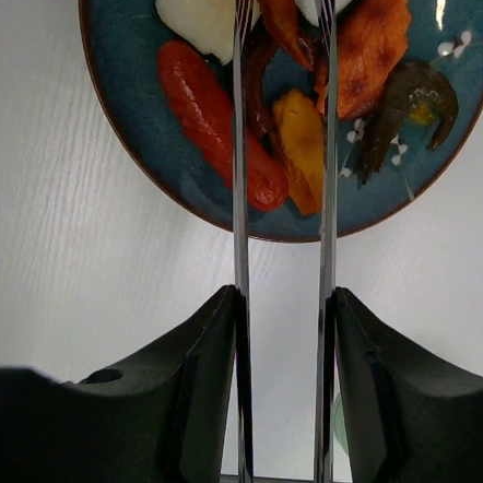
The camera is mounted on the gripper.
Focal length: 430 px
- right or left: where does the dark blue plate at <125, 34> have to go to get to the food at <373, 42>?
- Right
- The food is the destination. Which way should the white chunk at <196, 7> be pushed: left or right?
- Right
